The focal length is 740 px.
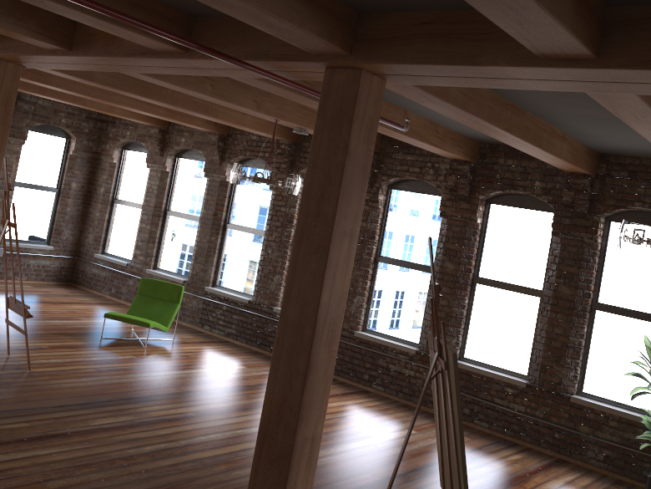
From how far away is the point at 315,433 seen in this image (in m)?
4.73

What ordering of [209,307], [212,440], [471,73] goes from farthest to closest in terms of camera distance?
[209,307], [212,440], [471,73]

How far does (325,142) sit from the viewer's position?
181 inches

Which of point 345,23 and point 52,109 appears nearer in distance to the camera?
point 345,23

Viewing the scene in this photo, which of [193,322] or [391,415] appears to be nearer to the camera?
[391,415]

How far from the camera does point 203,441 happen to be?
263 inches

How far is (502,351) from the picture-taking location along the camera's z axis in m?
9.03

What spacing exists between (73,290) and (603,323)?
29.9 feet

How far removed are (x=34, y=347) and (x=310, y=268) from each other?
18.0 feet

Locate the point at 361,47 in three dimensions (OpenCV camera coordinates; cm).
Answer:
(22, -118, 434)

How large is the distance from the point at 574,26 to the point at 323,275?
2081mm

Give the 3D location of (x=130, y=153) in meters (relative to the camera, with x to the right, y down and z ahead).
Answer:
(-3.61, -1.68, 13.55)

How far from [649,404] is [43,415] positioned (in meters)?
6.07

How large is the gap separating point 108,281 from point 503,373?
24.5 feet

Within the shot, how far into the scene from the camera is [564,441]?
8369 millimetres

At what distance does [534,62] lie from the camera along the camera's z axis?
12.1 ft

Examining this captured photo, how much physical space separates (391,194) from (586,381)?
343 centimetres

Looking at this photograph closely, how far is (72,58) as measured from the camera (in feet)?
20.6

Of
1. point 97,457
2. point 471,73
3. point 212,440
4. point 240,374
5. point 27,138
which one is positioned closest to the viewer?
point 471,73

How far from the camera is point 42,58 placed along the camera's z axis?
21.6 ft

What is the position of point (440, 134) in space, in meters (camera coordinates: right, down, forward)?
(1.30, -1.25, 8.33)

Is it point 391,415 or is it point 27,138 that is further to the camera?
point 27,138

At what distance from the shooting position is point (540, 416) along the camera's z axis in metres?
8.55
